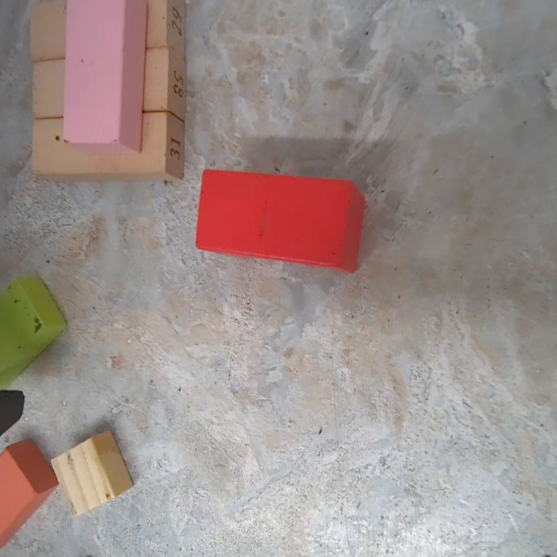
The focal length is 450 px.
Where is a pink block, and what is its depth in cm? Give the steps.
Location: (104, 67)
Endpoints: (65, 66), (144, 68)
Size in the image = √((144 − 65)² + (68 − 66)²) = 79 px
True size ≈ 3.3 cm
Depth = focal length × true size / size in the image = 450 × 3.3 / 79 = 18.8 cm
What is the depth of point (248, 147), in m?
0.201
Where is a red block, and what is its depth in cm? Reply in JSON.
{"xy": [294, 219], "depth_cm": 16.6}
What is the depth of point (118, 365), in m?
0.228
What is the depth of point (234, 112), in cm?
20.2
